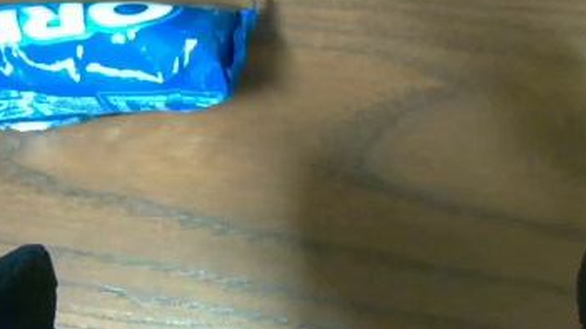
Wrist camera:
required lateral move for the Oreo pack located at <14, 55>: left
the Oreo pack located at <14, 55> above/below tool axis (wrist cam): up by 0.005 m
fingertip approach distance the Oreo pack located at <14, 55>: 0.098 m
